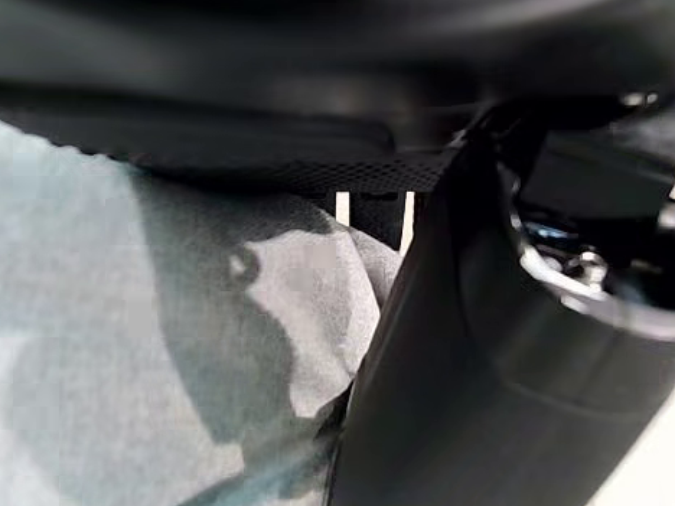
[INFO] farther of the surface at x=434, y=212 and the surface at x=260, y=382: surface at x=260, y=382
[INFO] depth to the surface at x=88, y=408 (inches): 4
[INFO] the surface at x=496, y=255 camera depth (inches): 2
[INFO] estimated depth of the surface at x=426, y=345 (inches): 3
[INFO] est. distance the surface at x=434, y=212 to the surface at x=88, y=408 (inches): 3
